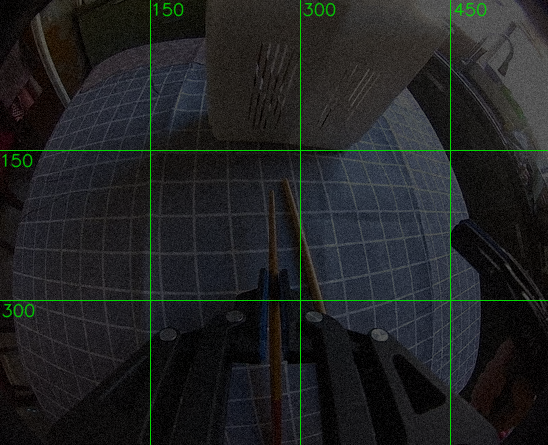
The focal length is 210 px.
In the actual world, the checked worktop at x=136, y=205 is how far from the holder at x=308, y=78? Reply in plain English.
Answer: Straight-line distance, the checked worktop at x=136, y=205 to the holder at x=308, y=78: 15.0 cm.
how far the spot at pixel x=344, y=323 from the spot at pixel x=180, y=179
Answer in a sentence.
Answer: In the real scene, the spot at pixel x=344, y=323 and the spot at pixel x=180, y=179 are separated by 16.8 cm, point to point.
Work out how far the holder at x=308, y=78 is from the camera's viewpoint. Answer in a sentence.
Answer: Seen from the camera, the holder at x=308, y=78 lies at a depth of 10.7 cm.
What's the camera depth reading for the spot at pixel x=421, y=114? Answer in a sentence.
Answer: The spot at pixel x=421, y=114 lies at roughly 27.5 cm from the camera.
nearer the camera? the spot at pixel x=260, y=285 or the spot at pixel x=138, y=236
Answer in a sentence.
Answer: Of the spot at pixel x=260, y=285 and the spot at pixel x=138, y=236, nearest the camera position is the spot at pixel x=260, y=285.
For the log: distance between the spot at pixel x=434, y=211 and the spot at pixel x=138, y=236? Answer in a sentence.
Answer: Measured point to point, the spot at pixel x=434, y=211 and the spot at pixel x=138, y=236 are 30.0 cm apart.
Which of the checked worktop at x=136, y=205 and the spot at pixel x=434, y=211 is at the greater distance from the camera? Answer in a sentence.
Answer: Depth comparison of the checked worktop at x=136, y=205 and the spot at pixel x=434, y=211: the farther is the spot at pixel x=434, y=211.
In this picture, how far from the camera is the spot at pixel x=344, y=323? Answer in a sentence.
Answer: The distance between the camera and the spot at pixel x=344, y=323 comes out to 14.1 cm.
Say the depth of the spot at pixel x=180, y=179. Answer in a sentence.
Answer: In camera coordinates, the spot at pixel x=180, y=179 has a depth of 15.0 cm.
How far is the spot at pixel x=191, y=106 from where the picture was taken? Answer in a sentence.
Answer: The camera sees the spot at pixel x=191, y=106 at a depth of 17.5 cm.
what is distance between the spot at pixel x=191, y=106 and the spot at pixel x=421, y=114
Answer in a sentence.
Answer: From the spot at pixel x=191, y=106 to the spot at pixel x=421, y=114 it is 37.8 cm.
